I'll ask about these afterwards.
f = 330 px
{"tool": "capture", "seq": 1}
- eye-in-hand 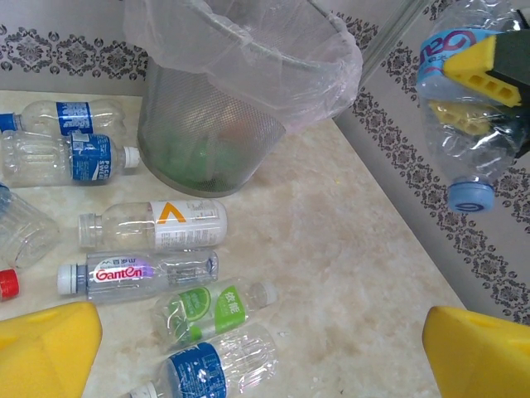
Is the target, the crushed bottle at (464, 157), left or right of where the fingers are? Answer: right
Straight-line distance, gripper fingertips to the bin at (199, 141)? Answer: 37.4 cm
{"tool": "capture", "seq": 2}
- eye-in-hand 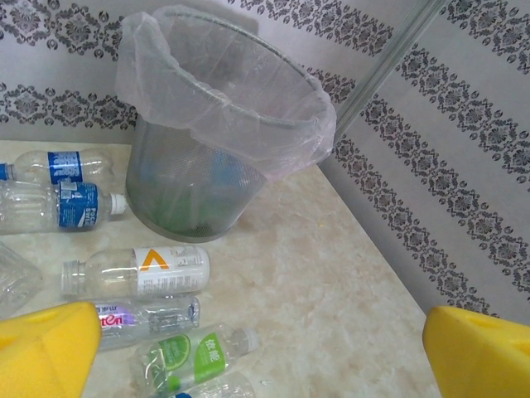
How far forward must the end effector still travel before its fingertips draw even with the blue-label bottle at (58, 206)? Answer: 31.6 cm
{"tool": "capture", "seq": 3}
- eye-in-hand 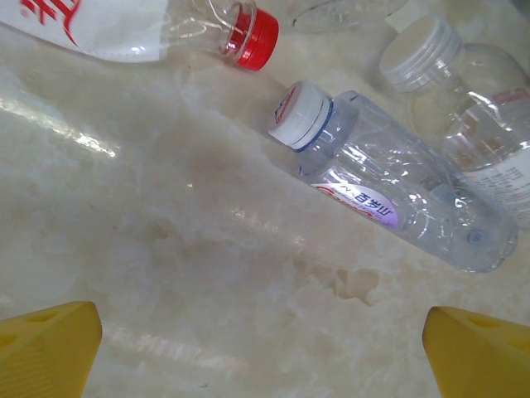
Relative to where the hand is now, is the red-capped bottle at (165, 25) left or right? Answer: left
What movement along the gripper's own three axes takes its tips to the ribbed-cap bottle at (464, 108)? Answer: right: 11.6 cm, up: 3.9 cm and forward: 12.2 cm
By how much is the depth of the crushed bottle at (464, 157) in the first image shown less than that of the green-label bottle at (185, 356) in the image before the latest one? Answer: 12.0 cm
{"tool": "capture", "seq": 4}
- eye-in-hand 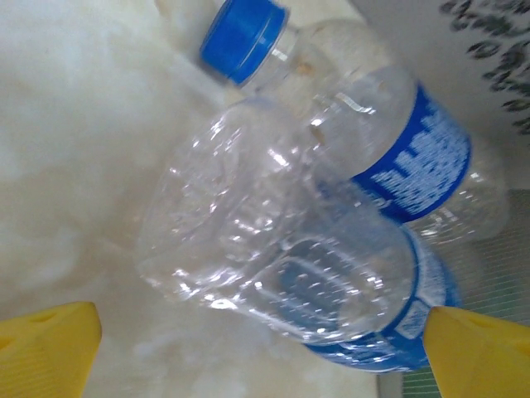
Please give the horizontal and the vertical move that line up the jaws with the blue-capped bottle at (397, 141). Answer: right: 4.9 cm and up: 4.0 cm
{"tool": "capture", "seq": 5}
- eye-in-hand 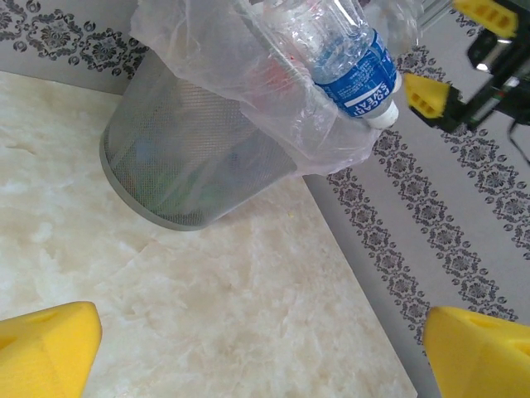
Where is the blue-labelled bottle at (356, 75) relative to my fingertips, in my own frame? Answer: right: 7.7 cm, up: 4.8 cm and forward: 21.6 cm
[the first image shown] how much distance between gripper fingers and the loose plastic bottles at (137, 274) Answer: 31.3 cm
